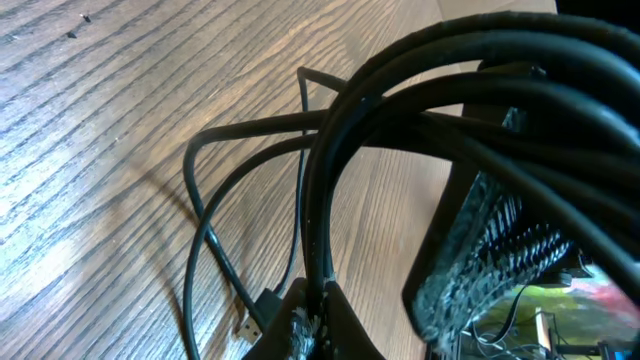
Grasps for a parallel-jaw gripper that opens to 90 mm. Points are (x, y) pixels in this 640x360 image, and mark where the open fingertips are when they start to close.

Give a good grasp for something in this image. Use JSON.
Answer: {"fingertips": [[228, 141], [274, 189]]}

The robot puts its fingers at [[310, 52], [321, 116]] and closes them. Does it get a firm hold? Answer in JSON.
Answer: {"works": true}

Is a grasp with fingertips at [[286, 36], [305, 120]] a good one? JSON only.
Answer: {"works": false, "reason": "misses"}

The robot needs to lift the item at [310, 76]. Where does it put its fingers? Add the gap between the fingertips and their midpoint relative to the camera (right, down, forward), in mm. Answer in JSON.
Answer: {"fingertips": [[310, 46], [324, 122]], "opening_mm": 69, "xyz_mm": [-3, -85, 285]}

